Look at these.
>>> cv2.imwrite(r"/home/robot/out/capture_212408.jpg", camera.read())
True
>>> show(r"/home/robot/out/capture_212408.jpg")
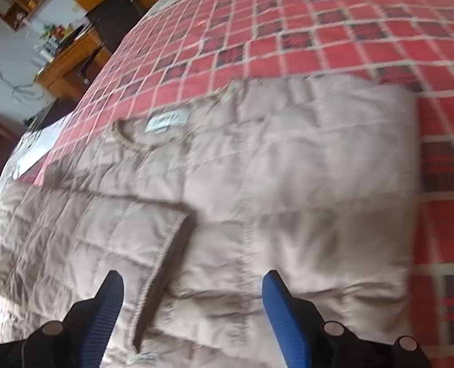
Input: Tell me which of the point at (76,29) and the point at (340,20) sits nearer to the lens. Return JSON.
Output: {"answer": "point at (340,20)"}
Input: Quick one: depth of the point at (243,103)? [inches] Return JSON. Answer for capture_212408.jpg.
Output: {"answer_in": 10.4}
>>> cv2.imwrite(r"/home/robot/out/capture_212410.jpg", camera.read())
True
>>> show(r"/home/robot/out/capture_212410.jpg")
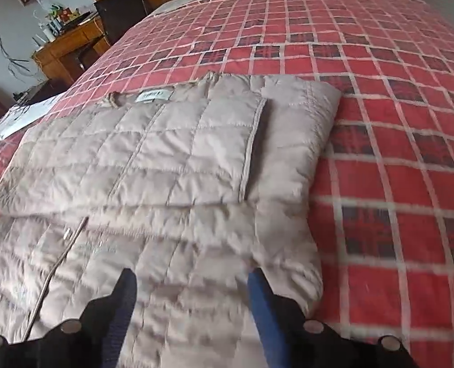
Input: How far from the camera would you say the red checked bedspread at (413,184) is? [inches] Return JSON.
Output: {"answer_in": 7.7}
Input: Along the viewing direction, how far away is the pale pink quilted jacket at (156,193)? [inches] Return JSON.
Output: {"answer_in": 9.6}
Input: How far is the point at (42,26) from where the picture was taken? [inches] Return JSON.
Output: {"answer_in": 83.9}
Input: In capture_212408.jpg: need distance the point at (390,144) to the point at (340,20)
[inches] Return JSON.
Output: {"answer_in": 8.9}
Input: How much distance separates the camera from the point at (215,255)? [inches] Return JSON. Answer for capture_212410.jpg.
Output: {"answer_in": 7.4}
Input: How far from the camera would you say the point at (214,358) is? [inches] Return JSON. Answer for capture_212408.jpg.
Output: {"answer_in": 5.5}
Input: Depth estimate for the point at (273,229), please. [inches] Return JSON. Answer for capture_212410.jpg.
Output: {"answer_in": 7.4}
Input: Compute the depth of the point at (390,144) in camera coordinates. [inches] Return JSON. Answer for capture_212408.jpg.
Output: {"answer_in": 6.2}
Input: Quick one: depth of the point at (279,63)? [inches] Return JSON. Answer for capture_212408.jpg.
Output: {"answer_in": 11.1}
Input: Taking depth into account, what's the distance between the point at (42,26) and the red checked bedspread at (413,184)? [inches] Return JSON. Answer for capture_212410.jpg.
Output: {"answer_in": 134.3}
